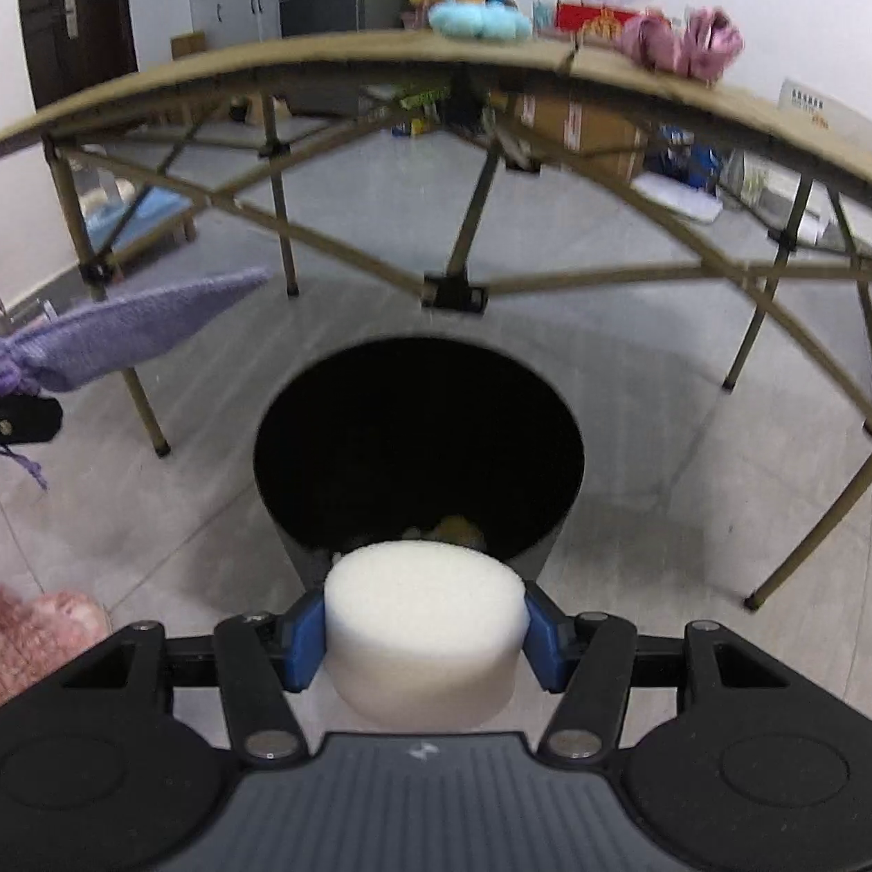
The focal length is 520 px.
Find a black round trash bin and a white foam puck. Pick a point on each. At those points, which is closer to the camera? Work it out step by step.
Black round trash bin: pixel (395, 436), depth ≈ 47.3 cm
White foam puck: pixel (425, 623), depth ≈ 11.0 cm
Comparison: 11.0 < 47.3
Answer: white foam puck
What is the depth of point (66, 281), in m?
0.92
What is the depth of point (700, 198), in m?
1.43
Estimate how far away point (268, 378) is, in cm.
78.9
